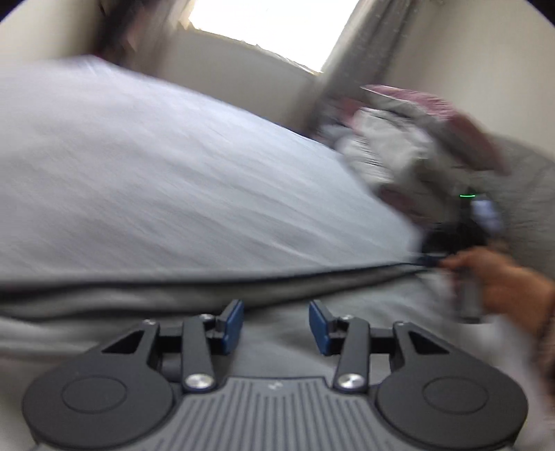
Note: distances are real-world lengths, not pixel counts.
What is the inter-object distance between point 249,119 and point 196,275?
3.273 feet

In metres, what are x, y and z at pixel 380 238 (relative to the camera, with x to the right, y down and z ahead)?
(0.194, -0.011, 0.450)

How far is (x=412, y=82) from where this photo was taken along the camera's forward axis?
1.748 meters

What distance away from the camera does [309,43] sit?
187.6cm

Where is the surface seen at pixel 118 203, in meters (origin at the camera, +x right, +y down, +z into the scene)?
(-0.138, -0.036, 0.197)

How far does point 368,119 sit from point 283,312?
1.151 metres

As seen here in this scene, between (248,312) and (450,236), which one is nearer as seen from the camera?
(248,312)

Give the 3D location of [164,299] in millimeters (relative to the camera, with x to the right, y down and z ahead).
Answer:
(-63, 32, 137)

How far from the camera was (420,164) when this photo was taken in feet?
2.232

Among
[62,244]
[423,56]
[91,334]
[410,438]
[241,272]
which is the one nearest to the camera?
[410,438]

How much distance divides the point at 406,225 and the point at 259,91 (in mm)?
1922

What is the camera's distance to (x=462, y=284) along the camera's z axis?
0.868ft

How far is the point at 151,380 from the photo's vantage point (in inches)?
2.22

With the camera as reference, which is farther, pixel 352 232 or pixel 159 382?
pixel 352 232

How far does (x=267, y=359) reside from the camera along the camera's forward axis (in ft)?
0.483

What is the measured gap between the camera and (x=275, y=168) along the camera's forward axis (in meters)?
0.515

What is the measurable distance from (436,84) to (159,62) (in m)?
2.315

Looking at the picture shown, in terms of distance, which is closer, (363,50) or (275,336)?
(275,336)

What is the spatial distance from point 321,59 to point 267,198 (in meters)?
2.395

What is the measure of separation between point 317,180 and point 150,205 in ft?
1.448

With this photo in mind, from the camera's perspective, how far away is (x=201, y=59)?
1.753 m

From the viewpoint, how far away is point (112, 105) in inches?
17.37

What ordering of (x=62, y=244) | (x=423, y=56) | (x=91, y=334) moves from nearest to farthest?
(x=91, y=334) < (x=62, y=244) < (x=423, y=56)
